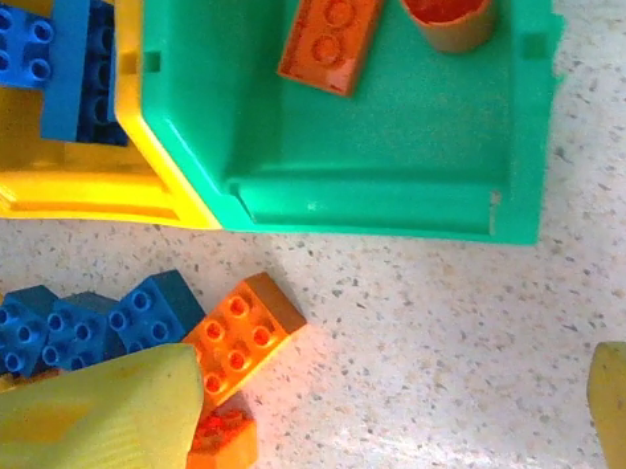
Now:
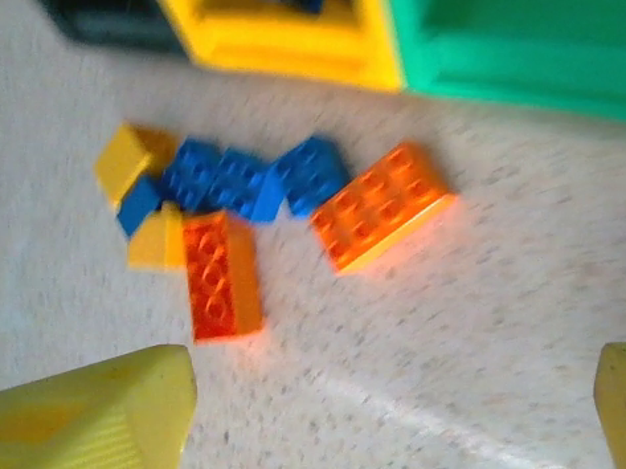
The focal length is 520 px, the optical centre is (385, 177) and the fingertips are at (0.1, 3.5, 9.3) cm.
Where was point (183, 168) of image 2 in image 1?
[7, 335]
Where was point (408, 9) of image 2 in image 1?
[200, 172]
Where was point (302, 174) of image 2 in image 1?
[142, 323]
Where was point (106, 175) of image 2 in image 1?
out of view
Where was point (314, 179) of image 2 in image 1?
[155, 327]
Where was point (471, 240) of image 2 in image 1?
[330, 356]
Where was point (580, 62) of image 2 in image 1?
[386, 198]
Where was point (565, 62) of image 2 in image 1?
[373, 199]
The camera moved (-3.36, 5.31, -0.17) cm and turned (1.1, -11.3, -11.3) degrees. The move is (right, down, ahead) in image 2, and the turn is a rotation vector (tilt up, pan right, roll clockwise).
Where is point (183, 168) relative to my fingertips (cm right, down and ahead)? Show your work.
In image 1: (7, 335)
Lens distortion: small
Corrected for the turn = (7, 335) rotated by (-1.1, 11.3, 11.3) degrees = (123, 268)
Parallax in y = 268 - 168 = 100 px
Pixels from centre = 268 - 177 = 91 px
Depth = (focal length × move down - pixels from centre × move ahead) / parallax = (520 × 5.31 - 91 × (-0.17)) / 100 = (2761.2 - (-15.47)) / 100 = 2776.67 / 100 = 27.8 cm
Right of the camera = (x - centre x) × depth / focal length = (183 - 385) × 27.8 / 520 = -10.8 cm
Down from the camera = (y - centre y) × depth / focal length = (168 - 177) × 27.8 / 520 = -0.5 cm
From the fingertips = (right, down, depth) - fingertips = (-10.8, -0.5, 27.8) - (0.1, 3.5, 9.3) = (-10.9, -4.0, 18.5) cm
Between the fingers? no
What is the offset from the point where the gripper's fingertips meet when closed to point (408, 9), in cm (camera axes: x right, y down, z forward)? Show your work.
In image 1: (200, 172)
Lens distortion: small
Corrected for the turn = (200, 172) rotated by (-1.1, 11.3, 11.3) degrees = (312, 157)
Parallax in y = 157 - 9 = 148 px
Pixels from centre = 157 - 177 = -20 px
Depth = (focal length × move down - pixels from centre × move ahead) / parallax = (520 × 5.31 - (-20) × (-0.17)) / 148 = (2761.2 - 3.4) / 148 = 2757.8 / 148 = 18.6 cm
Right of the camera = (x - centre x) × depth / focal length = (408 - 385) × 18.6 / 520 = 0.8 cm
Down from the camera = (y - centre y) × depth / focal length = (9 - 177) × 18.6 / 520 = -6.0 cm
From the fingertips = (right, down, depth) - fingertips = (0.8, -6.0, 18.6) - (0.1, 3.5, 9.3) = (0.7, -9.5, 9.3) cm
Between the fingers? no
